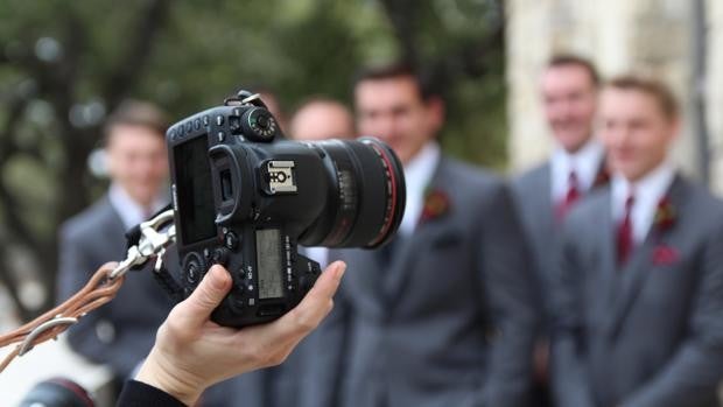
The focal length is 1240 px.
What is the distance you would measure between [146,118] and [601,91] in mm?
1778

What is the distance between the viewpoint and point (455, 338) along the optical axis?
13.1 ft

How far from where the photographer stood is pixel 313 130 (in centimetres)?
494

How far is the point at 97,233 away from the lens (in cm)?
469

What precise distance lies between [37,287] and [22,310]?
2.24 metres

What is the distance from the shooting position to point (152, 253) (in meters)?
2.11

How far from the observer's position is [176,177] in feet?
6.91

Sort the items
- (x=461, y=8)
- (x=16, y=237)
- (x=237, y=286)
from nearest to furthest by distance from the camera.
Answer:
(x=237, y=286)
(x=461, y=8)
(x=16, y=237)

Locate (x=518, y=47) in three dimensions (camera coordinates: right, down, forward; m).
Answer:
(0.95, -0.95, 7.50)

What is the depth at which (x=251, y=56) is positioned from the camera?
11.8 metres

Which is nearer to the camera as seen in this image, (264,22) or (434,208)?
(434,208)

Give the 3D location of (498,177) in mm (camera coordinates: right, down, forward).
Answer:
(475, -89, 4289)

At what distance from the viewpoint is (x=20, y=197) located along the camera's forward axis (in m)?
15.5

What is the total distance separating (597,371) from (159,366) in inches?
89.6

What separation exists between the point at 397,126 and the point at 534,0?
3329 millimetres

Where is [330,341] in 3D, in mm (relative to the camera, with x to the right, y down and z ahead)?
(-106, 473, 4250)

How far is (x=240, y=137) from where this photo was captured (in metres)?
2.00

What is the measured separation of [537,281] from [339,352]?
2.35 ft

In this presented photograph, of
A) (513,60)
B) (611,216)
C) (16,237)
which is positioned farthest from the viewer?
(16,237)

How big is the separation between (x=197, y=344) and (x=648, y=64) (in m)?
4.52

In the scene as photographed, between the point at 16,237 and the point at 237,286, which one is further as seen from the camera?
the point at 16,237

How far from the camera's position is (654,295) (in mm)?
3799

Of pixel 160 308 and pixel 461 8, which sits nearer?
pixel 160 308
